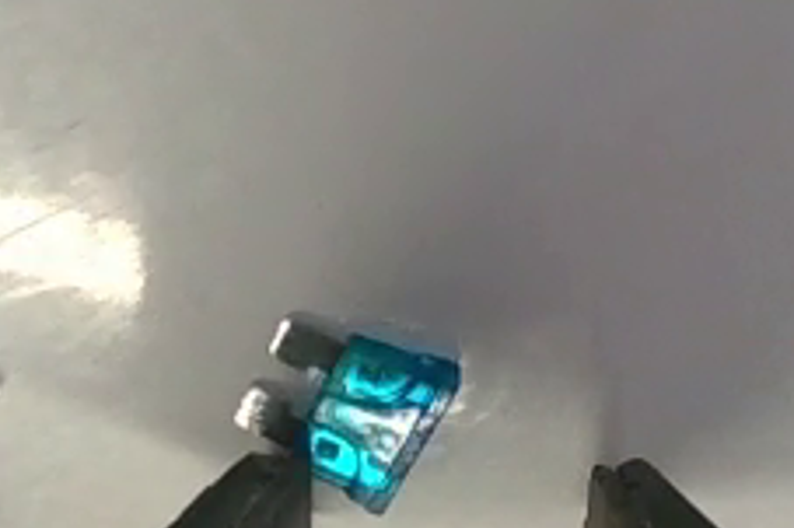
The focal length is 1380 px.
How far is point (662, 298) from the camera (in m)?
0.14
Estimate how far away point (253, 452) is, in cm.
14.3
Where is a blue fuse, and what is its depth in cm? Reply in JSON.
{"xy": [365, 431], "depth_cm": 14.2}
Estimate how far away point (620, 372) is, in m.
0.14
